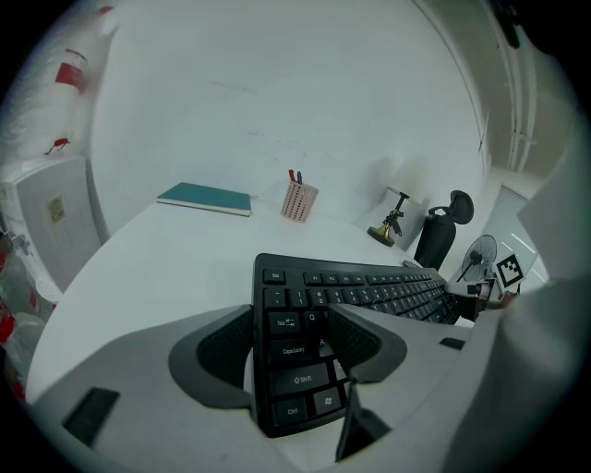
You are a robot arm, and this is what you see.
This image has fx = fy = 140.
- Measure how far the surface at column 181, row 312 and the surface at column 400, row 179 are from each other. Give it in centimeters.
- 67.1 cm.
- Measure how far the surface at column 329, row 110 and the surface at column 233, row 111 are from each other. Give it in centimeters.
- 28.7 cm.
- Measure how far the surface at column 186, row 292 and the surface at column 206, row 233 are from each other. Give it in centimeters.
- 11.6 cm.
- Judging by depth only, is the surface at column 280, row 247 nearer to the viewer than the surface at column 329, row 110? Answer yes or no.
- Yes.
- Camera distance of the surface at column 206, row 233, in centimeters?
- 20.6 cm.
